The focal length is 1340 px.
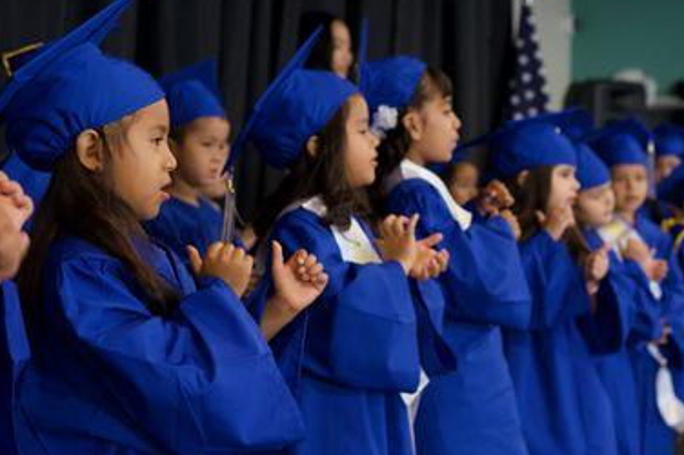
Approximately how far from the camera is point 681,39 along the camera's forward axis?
944 cm

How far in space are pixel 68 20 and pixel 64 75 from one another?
1953 mm

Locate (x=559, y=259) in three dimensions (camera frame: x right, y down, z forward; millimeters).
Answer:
(590, 87, 3648)

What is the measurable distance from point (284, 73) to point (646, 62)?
7295mm

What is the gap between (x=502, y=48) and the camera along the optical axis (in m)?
7.79

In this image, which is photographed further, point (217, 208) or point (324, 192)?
point (217, 208)

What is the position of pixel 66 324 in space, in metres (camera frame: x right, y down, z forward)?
(-0.39, 0.14, 1.91)

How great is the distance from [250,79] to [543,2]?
450 centimetres

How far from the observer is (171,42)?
14.0 feet

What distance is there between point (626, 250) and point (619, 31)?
5598 mm

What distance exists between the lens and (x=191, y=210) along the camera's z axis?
11.7ft

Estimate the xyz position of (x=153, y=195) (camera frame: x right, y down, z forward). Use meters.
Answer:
(-0.29, -0.05, 2.10)

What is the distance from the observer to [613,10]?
31.6ft

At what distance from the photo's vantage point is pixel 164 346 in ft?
6.17

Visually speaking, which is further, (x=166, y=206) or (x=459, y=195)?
(x=459, y=195)

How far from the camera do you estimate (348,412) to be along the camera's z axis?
2.67 metres

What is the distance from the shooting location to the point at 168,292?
2037mm

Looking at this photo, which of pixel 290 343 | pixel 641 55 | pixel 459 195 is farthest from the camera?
pixel 641 55

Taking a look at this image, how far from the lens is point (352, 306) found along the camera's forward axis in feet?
8.57

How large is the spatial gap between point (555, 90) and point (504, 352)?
5795 millimetres

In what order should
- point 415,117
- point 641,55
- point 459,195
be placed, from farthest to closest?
point 641,55
point 459,195
point 415,117

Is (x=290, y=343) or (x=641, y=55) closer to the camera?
(x=290, y=343)

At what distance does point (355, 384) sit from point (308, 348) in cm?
13
